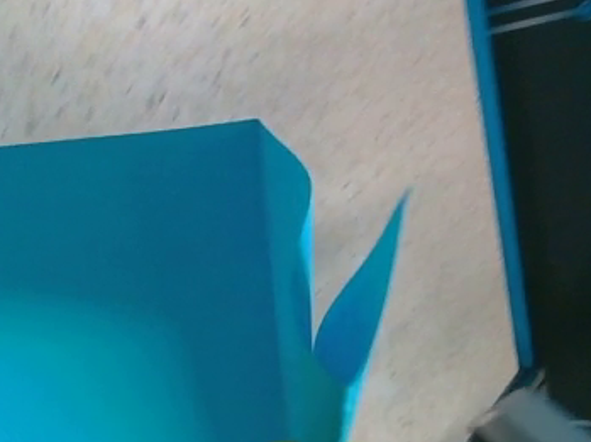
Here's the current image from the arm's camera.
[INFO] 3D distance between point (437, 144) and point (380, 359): 19.0 cm
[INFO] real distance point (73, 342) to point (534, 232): 58.7 cm
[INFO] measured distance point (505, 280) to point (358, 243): 27.5 cm
